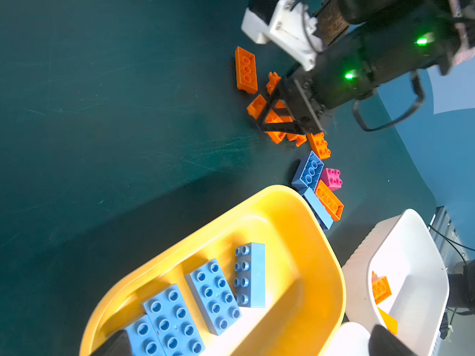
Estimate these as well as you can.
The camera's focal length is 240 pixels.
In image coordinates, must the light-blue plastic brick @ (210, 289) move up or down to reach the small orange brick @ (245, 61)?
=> up
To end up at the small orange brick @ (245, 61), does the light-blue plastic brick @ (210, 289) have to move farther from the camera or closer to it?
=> farther
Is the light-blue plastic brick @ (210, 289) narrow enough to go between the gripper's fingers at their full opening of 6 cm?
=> Yes.
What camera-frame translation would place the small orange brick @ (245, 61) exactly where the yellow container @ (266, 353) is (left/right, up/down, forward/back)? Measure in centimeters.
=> 2.5 to the right / 35.9 down / 9.1 back
